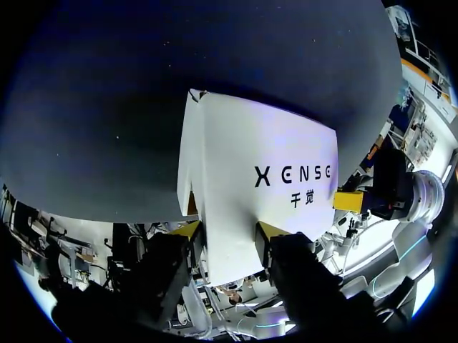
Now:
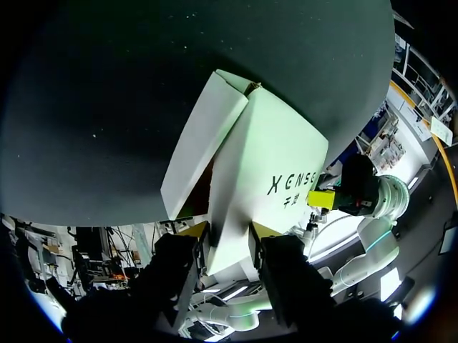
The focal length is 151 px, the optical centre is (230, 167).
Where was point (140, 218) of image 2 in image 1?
[163, 214]
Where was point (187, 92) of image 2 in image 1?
[180, 99]
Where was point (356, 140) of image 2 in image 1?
[389, 136]
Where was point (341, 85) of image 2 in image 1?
[338, 67]
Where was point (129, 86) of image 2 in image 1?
[138, 100]
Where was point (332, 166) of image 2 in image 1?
[370, 168]
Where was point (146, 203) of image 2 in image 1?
[167, 199]
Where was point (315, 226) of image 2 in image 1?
[355, 232]
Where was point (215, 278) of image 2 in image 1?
[255, 292]
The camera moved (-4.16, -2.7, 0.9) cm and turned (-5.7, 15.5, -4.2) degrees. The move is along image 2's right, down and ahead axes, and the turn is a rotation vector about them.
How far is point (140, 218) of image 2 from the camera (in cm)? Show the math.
Match in image 1: (163, 214)
Lens distortion: too large to triangulate
Depth ≈ 19.5 cm
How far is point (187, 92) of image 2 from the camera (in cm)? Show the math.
Match in image 1: (180, 99)
Lens distortion: too large to triangulate
Depth ≈ 9.3 cm
